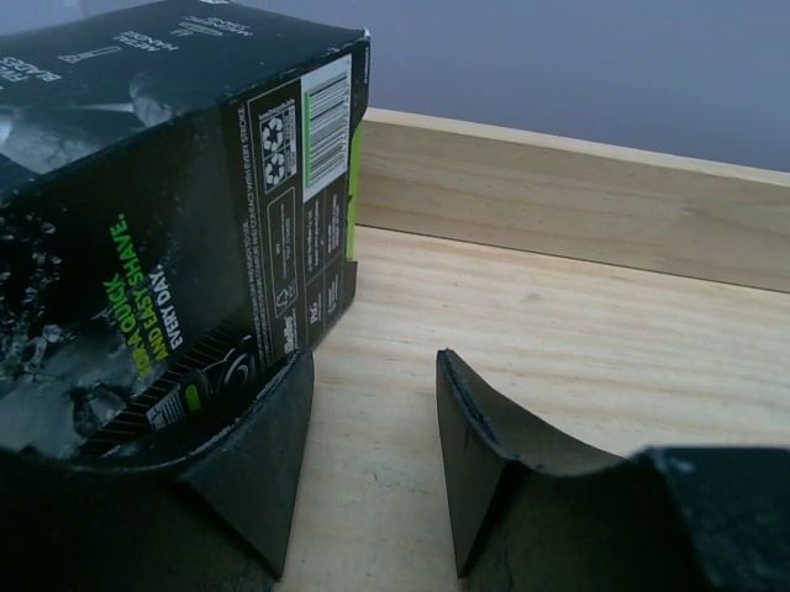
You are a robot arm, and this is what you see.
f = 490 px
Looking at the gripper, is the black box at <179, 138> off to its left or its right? left
